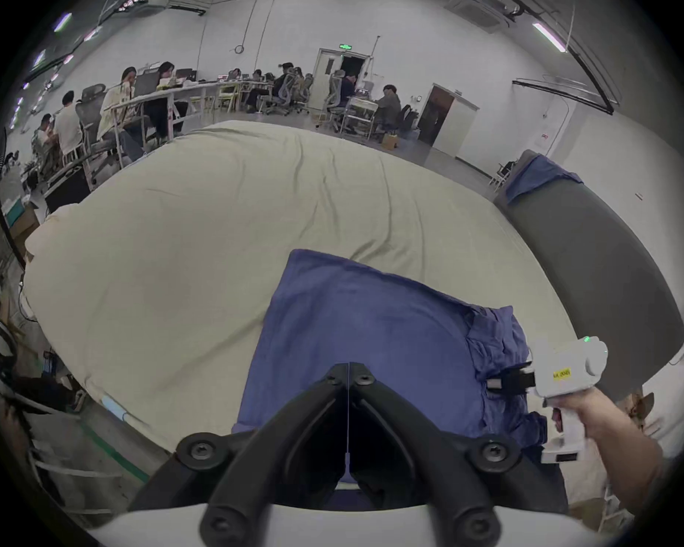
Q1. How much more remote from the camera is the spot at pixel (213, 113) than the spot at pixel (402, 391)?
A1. ~2.988 meters

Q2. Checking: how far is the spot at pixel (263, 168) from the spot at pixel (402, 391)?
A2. ~0.708 meters

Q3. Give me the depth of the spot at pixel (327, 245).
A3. ~0.440 meters

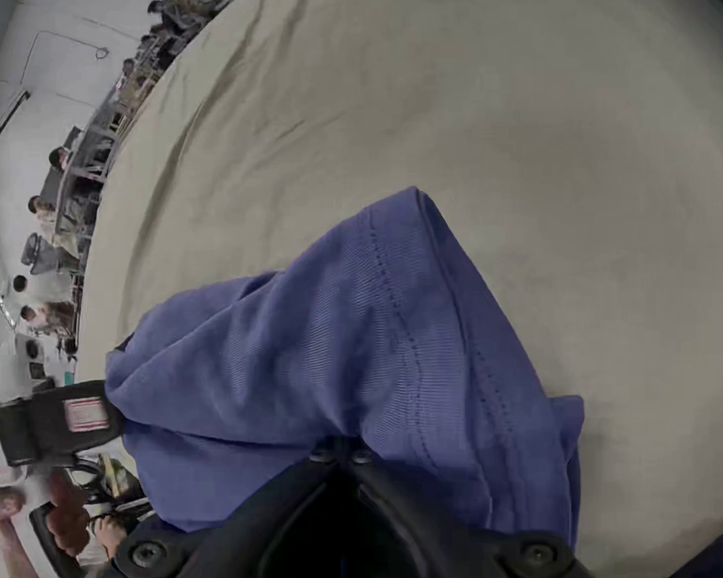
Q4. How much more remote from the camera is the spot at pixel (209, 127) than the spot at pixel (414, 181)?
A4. ~0.123 meters

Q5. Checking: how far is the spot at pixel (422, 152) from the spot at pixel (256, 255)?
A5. ~0.104 meters

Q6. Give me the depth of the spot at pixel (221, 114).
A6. ~0.235 meters

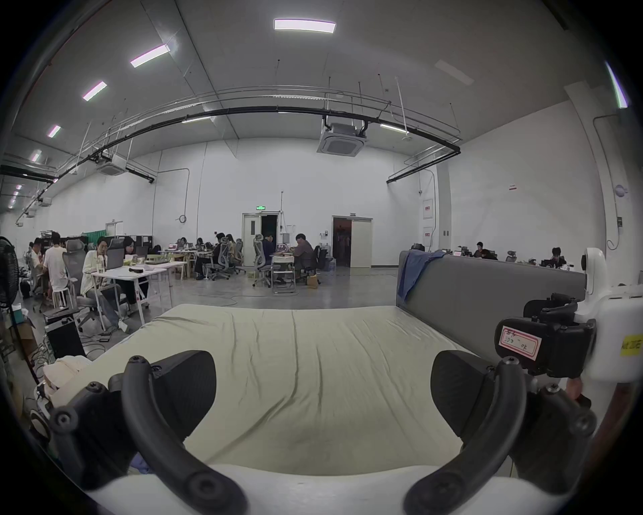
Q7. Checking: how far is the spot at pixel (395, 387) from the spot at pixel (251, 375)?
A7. ~0.603 meters

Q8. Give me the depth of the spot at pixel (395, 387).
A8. ~0.621 meters

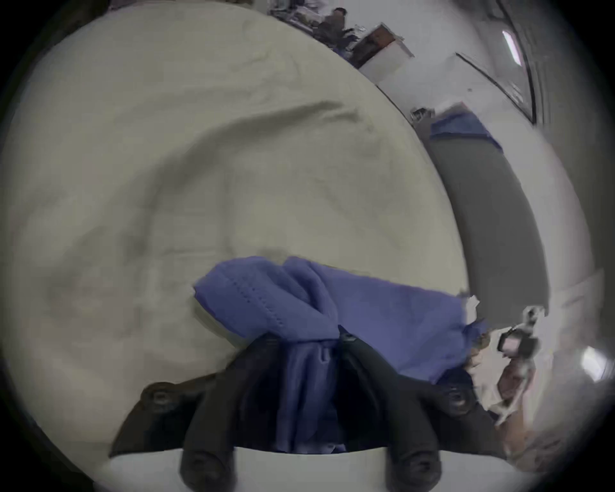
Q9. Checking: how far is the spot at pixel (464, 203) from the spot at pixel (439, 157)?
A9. ~0.383 meters

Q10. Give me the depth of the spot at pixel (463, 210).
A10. ~0.793 meters

